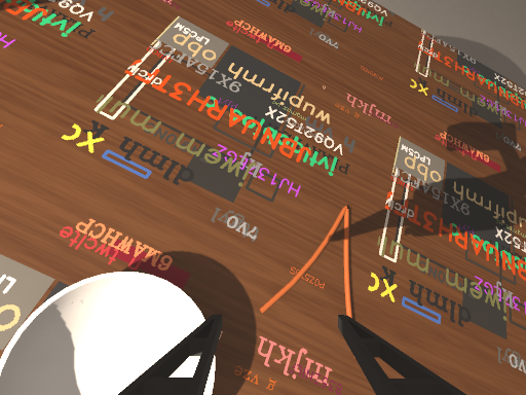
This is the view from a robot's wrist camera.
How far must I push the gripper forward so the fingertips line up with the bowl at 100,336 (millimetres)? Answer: 60
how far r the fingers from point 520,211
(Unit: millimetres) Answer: 388
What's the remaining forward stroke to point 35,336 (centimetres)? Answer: 3.9
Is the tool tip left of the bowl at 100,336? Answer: No
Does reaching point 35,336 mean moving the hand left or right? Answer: left
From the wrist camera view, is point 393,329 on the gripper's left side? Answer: No
